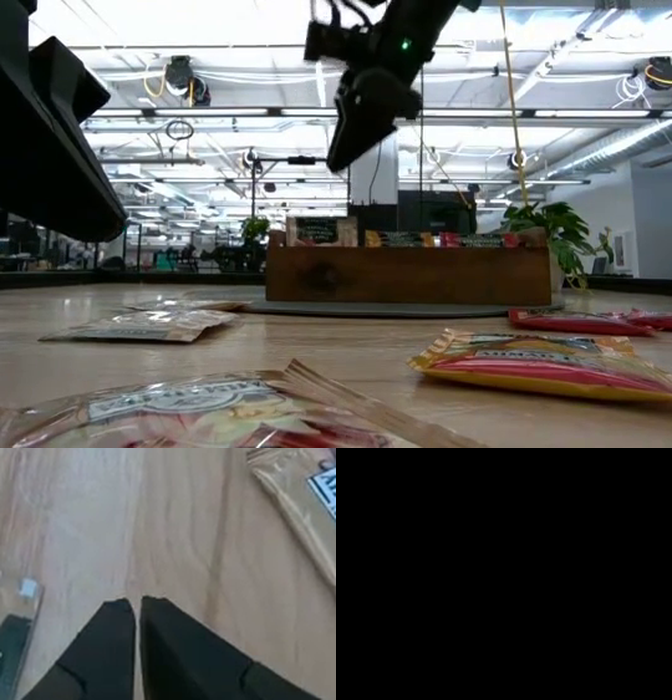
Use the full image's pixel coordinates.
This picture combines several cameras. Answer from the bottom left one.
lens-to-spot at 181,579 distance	15.4cm
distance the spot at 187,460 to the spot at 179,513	1.8cm
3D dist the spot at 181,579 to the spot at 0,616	5.1cm
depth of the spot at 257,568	15.5cm
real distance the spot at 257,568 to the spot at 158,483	3.8cm
